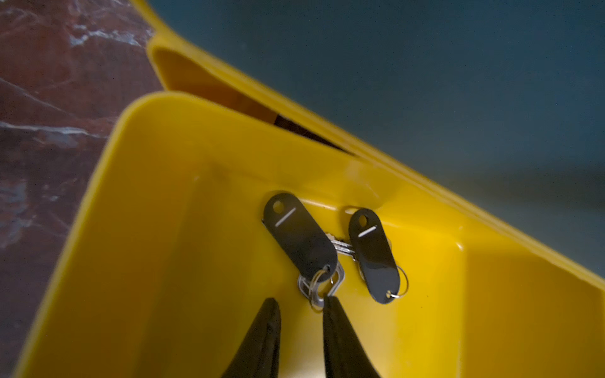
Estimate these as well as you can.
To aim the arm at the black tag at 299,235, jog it 0.00 m to the left and 0.02 m up.
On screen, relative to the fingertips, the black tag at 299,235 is higher.
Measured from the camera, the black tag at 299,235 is 0.11 m away.
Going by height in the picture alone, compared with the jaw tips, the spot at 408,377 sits lower.
